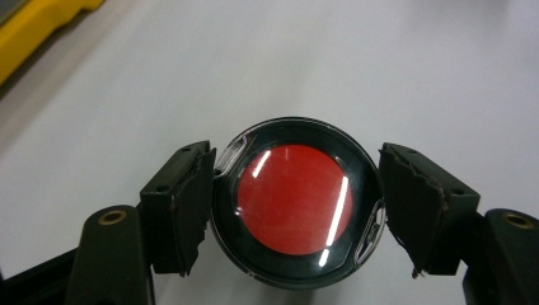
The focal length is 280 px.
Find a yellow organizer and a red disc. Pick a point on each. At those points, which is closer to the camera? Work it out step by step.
Yellow organizer: pixel (42, 15), depth ≈ 17.9 cm
Red disc: pixel (294, 193), depth ≈ 8.7 cm
Comparison: 8.7 < 17.9
Answer: red disc
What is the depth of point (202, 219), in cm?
8.1
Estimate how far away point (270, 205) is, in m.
0.09
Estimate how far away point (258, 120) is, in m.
0.17
